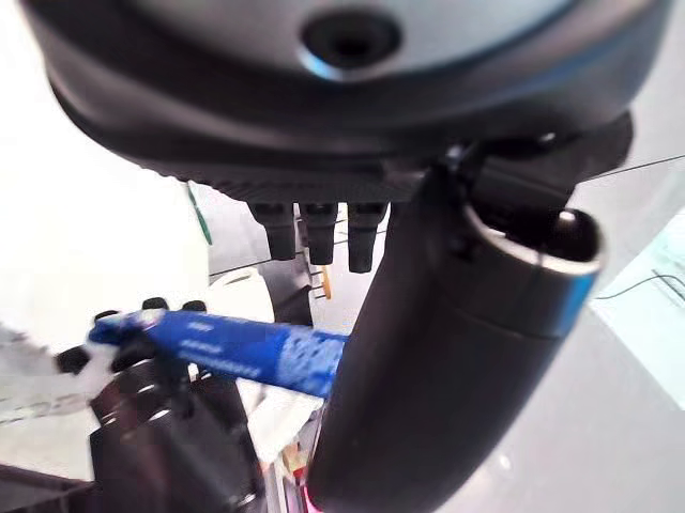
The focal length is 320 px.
Not the pixel distance, the real one: how far is the spot at pixel (136, 377) from the spot at pixel (422, 391) (meters)? A rough figure will do. Just the number.
Answer:
0.16
Can you tell if the spot at pixel (422, 391) is more than 0.03 m away from the camera?
Answer:
yes
How far does the spot at pixel (136, 377) lie from the point of view of this shot (meters)? A rough figure will do. Just the number.
Answer:
0.16
